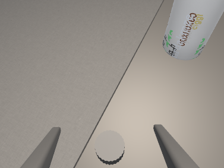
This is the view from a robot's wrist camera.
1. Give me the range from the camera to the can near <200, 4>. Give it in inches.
7.6 inches, roughly.
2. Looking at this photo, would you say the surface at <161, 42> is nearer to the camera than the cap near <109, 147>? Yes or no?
No.
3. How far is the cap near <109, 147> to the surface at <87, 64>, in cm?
110.8 centimetres
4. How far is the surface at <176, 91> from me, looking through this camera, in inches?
Its depth is about 9.7 inches.
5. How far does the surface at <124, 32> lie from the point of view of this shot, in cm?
Estimated at 142.1 centimetres.
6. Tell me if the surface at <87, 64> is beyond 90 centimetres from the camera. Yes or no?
Yes.
